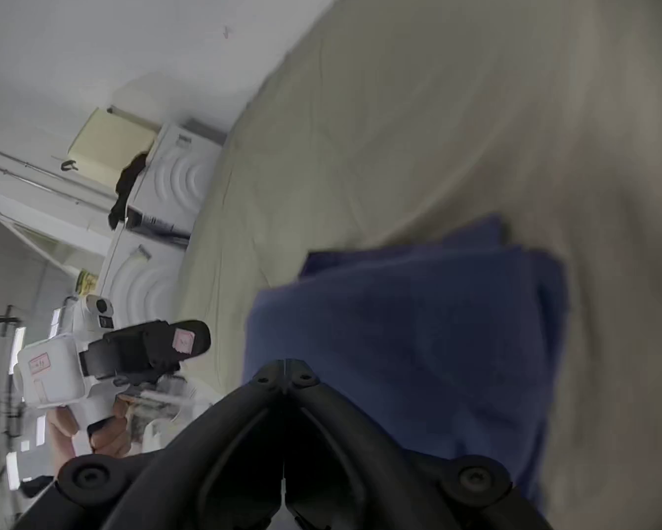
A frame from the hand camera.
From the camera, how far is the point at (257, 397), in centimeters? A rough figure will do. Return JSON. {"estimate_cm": 8}
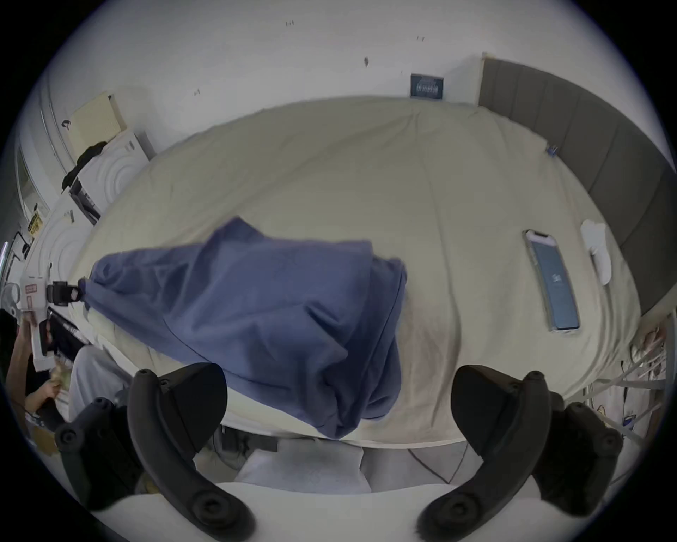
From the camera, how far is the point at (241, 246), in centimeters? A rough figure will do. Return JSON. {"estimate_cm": 22}
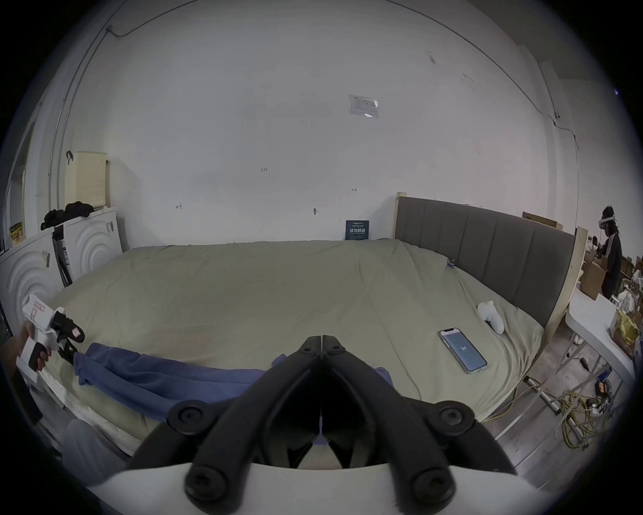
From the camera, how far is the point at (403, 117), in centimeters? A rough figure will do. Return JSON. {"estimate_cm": 111}
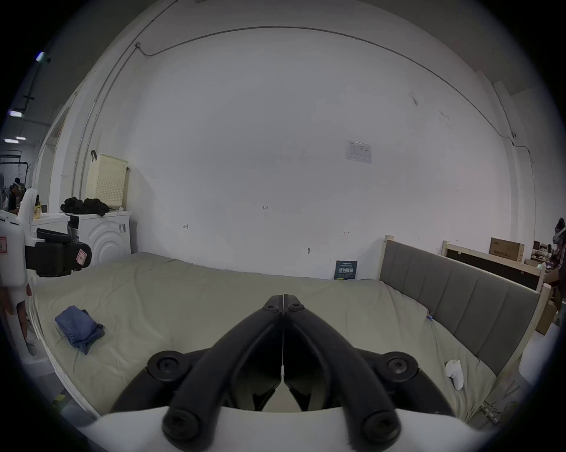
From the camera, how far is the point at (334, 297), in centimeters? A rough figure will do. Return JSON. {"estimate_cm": 84}
